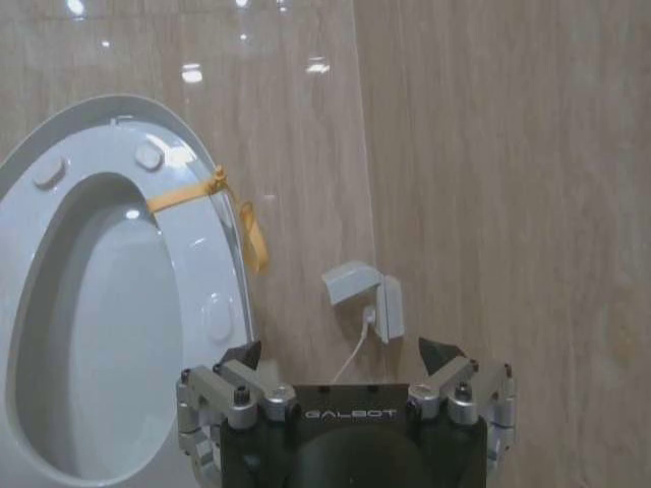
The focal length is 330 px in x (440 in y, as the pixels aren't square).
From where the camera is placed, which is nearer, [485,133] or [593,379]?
[593,379]

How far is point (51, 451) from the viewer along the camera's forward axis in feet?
1.348

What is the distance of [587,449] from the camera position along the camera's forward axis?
0.896ft

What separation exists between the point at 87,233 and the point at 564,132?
56.8cm

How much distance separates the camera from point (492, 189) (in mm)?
369

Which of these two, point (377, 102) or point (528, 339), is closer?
point (528, 339)

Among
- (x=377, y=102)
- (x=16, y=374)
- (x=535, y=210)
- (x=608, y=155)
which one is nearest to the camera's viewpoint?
(x=608, y=155)

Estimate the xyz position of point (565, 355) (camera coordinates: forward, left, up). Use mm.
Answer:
(288, -208, -71)

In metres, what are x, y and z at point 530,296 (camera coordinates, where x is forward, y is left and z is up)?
(0.325, -0.200, -0.036)

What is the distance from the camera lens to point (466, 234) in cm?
42.7

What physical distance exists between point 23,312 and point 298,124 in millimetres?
525

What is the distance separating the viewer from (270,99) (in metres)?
0.731

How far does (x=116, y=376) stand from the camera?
0.440m

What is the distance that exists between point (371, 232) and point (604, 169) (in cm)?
50.8

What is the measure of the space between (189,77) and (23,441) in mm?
558

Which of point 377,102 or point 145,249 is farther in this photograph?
point 377,102

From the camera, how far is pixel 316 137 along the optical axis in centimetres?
73.8

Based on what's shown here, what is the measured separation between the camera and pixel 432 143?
49.7 cm

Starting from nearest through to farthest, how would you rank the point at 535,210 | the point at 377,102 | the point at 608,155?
the point at 608,155 < the point at 535,210 < the point at 377,102

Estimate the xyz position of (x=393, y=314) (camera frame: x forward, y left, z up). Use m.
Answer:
(0.653, -0.128, -0.099)

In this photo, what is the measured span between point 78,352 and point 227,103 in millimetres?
455

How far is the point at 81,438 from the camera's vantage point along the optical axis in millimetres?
418

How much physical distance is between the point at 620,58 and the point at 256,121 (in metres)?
0.623
